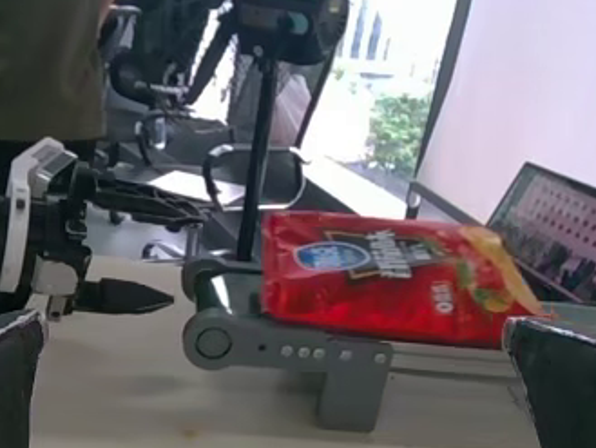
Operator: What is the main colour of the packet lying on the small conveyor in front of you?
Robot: Red
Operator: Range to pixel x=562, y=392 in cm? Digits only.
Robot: 9.3
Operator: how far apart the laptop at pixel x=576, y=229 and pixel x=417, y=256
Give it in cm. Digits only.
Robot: 59.2
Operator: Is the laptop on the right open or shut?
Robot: Open
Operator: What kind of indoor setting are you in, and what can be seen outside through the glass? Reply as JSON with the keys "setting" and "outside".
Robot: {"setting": "office or lab", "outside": "green plants"}
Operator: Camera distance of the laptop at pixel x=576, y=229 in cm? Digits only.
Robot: 102.3
